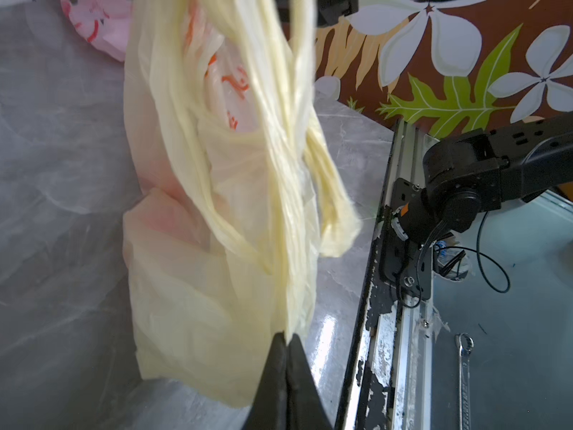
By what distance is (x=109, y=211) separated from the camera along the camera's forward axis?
27.2 cm

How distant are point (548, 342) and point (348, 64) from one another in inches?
22.47

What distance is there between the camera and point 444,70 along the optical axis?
18.68 inches

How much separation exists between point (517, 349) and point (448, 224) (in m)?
0.193

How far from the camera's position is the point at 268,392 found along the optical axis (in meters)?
0.066

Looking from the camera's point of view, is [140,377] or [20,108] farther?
[20,108]

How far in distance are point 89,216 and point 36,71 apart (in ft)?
0.863

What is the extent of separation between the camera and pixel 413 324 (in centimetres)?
30.3

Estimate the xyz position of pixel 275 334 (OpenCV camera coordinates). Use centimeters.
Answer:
(-0.4, 4.1, 8.9)

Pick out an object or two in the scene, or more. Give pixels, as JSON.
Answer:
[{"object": "yellow bag", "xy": [203, 223]}]

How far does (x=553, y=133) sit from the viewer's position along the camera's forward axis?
0.755ft

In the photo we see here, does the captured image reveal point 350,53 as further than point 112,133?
Yes

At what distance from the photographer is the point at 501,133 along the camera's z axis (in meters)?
0.257

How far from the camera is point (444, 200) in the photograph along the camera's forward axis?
279 millimetres

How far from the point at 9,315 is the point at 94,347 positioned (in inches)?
2.94

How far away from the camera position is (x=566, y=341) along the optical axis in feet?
1.179

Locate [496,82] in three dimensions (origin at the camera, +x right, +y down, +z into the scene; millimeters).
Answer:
(395, -234, 453)

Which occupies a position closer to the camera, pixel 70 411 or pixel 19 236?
pixel 70 411
